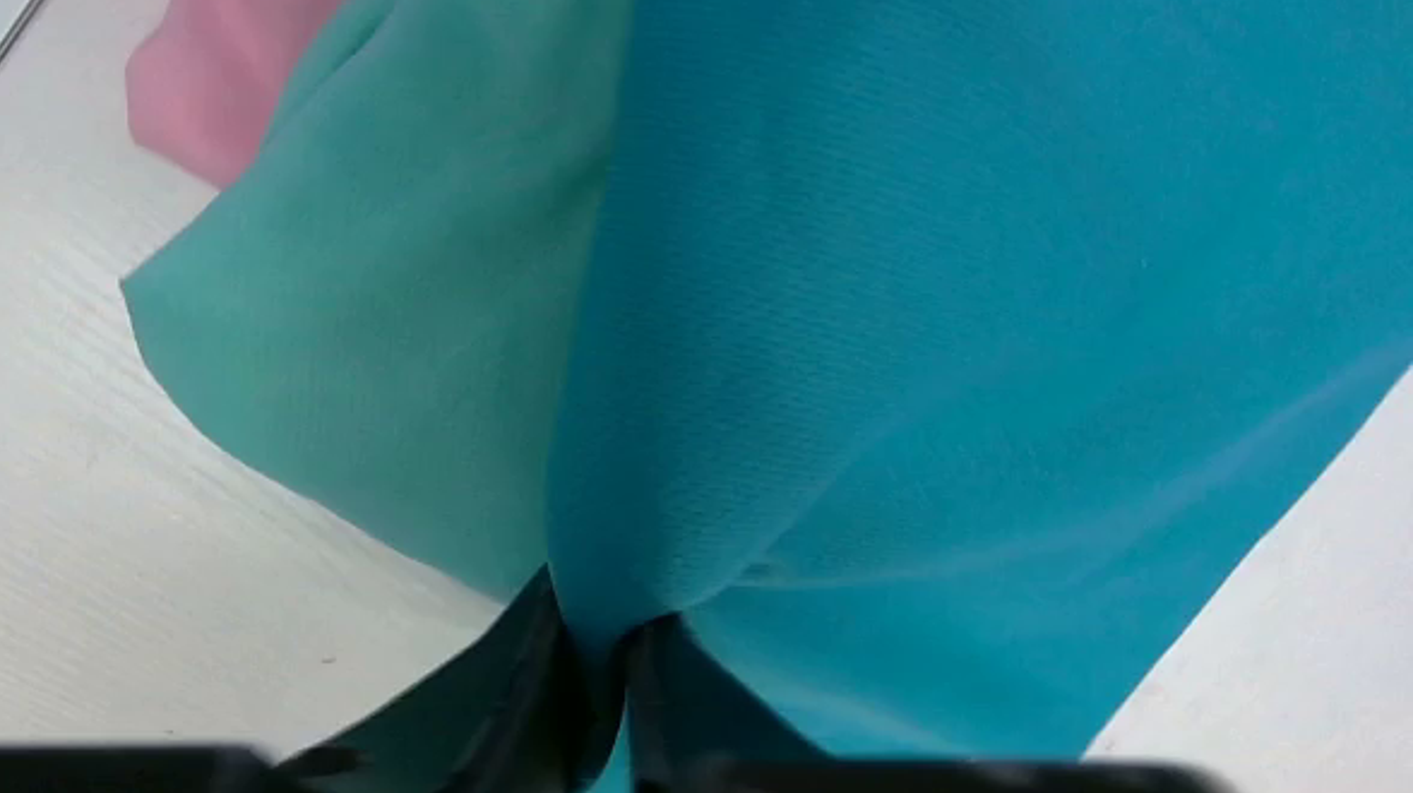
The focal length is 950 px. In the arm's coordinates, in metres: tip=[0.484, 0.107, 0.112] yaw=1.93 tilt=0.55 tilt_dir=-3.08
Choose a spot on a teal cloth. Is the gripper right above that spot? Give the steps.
Teal cloth: pixel (352, 323)
Spot straight below the gripper: (558, 406)
Error right in the picture ≈ -0.038 m
Error up in the picture ≈ 0.037 m
Picture right, in the arm's axes = (cos(yaw), sin(yaw)) = (cos(1.93), sin(1.93)) = (-0.352, 0.936)
Picture up, in the arm's axes = (-sin(yaw), cos(yaw)) = (-0.936, -0.352)
Move = error right × picture right + error up × picture up = -0.038 × (-0.352, 0.936) + 0.037 × (-0.936, -0.352) = (-0.021, -0.049) m
New position = tip + move = (0.484, 0.107) + (-0.021, -0.049) = (0.463, 0.058) m
Distance to move = √((-0.021)² + (-0.049)²) = 0.053 m
Lined up (within 0.02 m)? 0.053 ≥ 0.02, so no
